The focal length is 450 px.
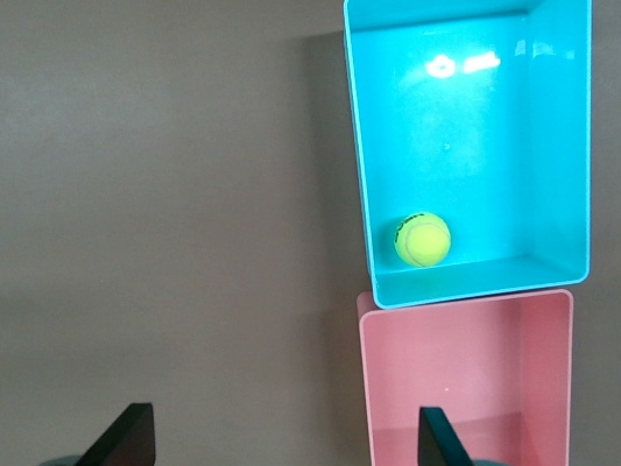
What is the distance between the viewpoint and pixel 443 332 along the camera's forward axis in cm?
59.4

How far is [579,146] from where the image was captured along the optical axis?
0.460 meters

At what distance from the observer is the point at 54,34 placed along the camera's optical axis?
52.0 centimetres

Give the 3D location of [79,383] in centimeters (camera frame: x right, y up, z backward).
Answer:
(-30.7, -20.1, -59.4)

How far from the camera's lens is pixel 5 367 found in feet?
1.923

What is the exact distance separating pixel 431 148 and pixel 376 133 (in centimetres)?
7.1

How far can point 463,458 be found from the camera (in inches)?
4.45

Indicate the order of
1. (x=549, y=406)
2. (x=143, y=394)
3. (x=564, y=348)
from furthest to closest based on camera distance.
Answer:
(x=143, y=394) > (x=549, y=406) > (x=564, y=348)

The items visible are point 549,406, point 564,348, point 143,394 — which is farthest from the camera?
point 143,394

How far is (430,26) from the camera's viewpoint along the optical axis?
0.530 m

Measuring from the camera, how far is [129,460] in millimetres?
129

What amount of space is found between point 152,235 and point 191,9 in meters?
0.267

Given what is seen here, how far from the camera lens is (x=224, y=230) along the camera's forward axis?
56.4 cm

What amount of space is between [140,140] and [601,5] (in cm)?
56.5

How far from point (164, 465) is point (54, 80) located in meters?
0.517

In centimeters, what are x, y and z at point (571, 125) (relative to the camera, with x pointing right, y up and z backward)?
(27.5, 11.3, -47.0)

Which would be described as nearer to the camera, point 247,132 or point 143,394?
point 247,132

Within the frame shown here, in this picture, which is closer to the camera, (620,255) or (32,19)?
(32,19)

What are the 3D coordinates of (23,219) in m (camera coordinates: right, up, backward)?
(-0.350, 0.016, -0.554)

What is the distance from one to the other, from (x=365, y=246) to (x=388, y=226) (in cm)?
3.9

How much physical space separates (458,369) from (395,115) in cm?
34.8

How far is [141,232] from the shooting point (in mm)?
561

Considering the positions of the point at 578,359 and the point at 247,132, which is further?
the point at 578,359
